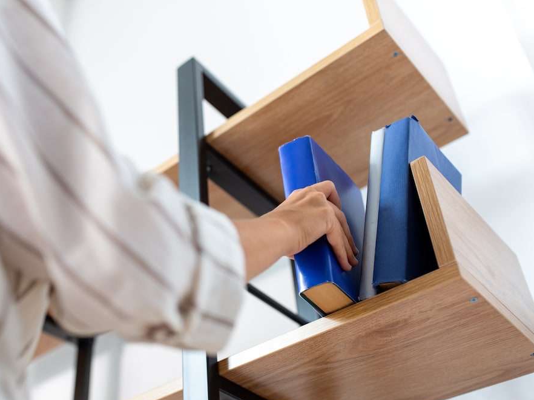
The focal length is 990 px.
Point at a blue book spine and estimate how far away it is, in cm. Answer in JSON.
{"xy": [404, 205], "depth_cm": 125.0}
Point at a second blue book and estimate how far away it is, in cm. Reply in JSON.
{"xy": [319, 253], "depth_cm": 122.6}
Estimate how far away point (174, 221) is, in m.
0.926
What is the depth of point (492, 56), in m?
1.756
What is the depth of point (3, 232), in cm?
89.6
